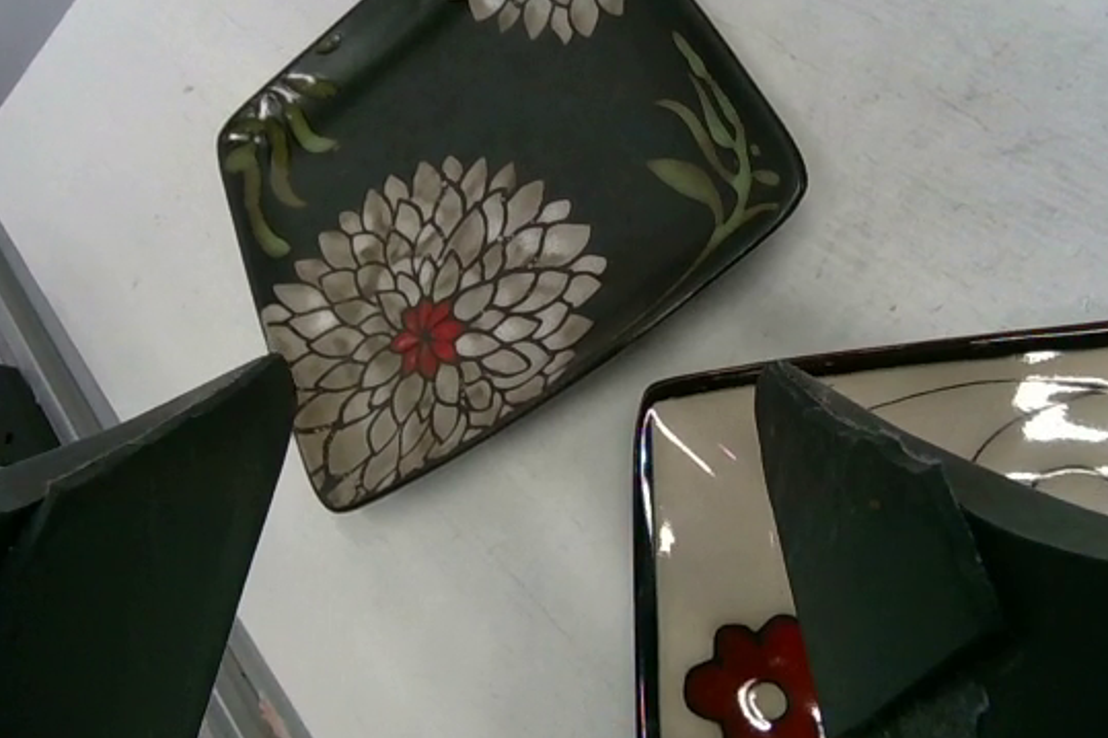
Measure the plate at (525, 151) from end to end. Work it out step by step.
Physical size ~ 19.3 cm
Edges: (270, 340), (698, 7)
Apparent size = sqrt((698 - 270)**2 + (340 - 7)**2) = 542 px
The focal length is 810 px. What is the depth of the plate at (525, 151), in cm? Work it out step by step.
Depth = focal length * physical size / apparent size = 810 * 19.3 / 542 = 28.8 cm
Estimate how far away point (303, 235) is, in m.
0.327
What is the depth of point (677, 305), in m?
0.230
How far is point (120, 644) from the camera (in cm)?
9.2
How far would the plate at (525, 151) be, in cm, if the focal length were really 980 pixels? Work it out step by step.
Depth = focal length * physical size / apparent size = 980 * 19.3 / 542 = 34.9 cm
